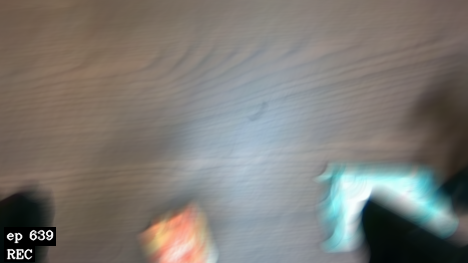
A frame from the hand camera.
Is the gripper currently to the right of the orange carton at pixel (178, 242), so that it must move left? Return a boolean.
true
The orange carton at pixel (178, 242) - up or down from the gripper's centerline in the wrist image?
The answer is down.
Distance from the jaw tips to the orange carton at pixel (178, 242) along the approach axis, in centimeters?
Roughly 15.3 cm ahead of the tips.
